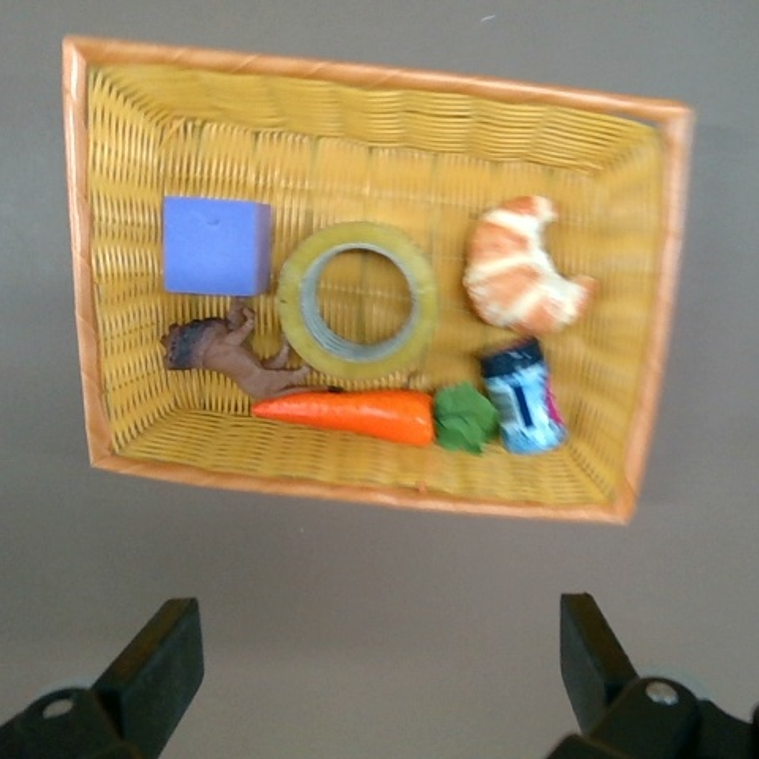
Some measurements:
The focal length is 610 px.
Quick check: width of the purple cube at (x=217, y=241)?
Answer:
2.7 inches.
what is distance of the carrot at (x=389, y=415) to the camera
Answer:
17.9 inches.
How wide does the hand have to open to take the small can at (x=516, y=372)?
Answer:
1.6 inches.
